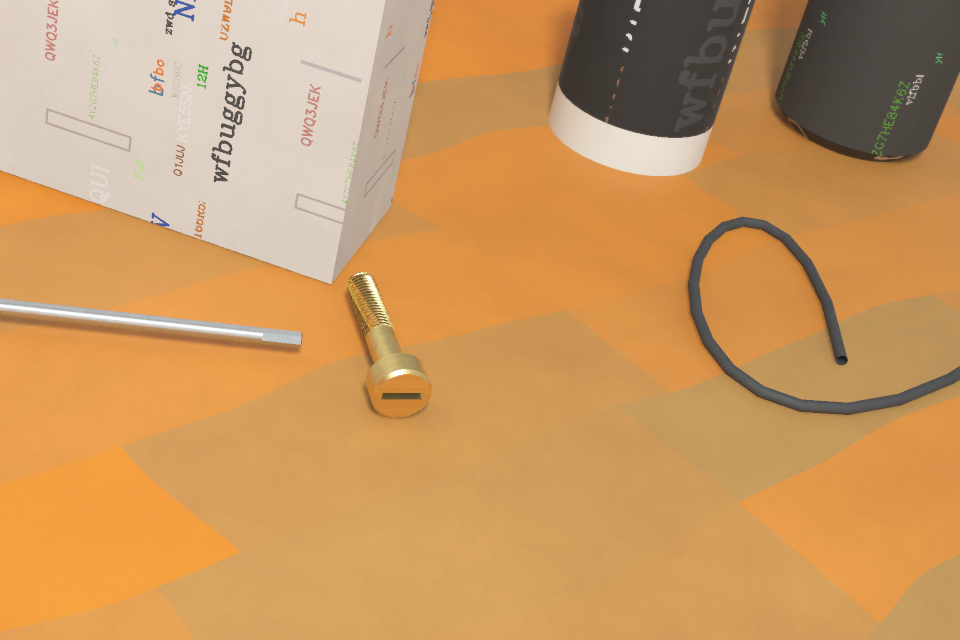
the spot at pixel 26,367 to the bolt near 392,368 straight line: 9 centimetres
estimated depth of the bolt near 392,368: 36 centimetres
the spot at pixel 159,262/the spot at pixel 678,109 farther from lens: The spot at pixel 678,109
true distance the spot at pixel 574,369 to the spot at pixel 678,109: 13 centimetres
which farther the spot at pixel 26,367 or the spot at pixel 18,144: The spot at pixel 18,144
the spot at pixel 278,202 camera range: 40 centimetres
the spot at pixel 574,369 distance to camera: 40 centimetres
